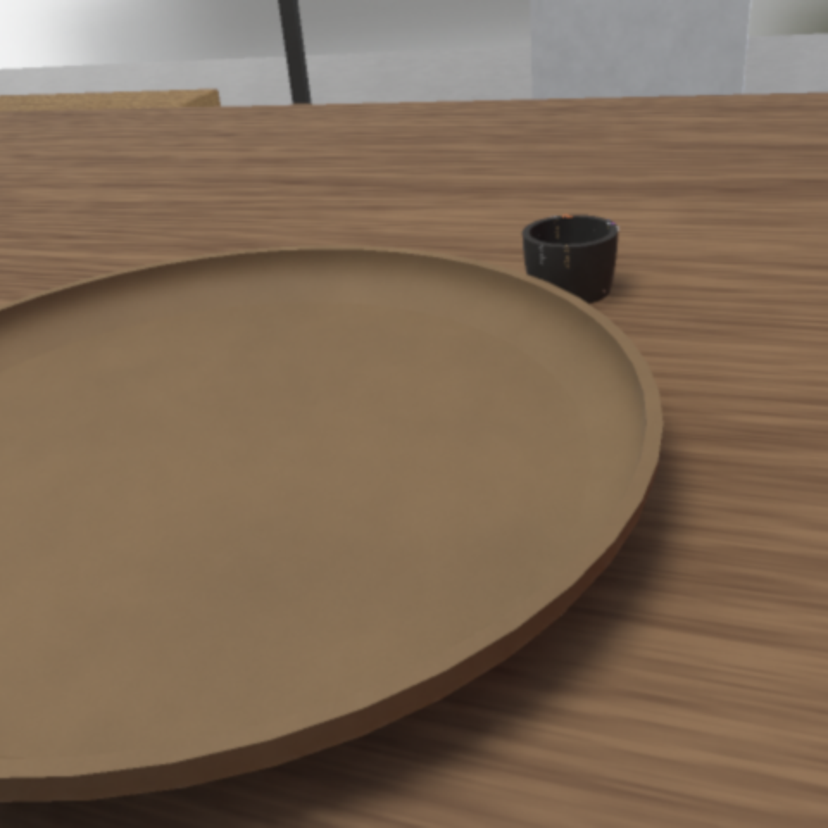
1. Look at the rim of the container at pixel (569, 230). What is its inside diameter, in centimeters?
roughly 3 centimetres
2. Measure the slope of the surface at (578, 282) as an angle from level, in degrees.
roughly 83 degrees
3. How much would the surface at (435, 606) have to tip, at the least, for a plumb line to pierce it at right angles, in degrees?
roughly 0 degrees
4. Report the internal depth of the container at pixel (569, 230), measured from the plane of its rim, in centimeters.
roughly 2 centimetres
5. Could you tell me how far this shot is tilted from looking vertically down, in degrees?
roughly 60 degrees
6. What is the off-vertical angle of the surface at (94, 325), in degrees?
roughly 62 degrees
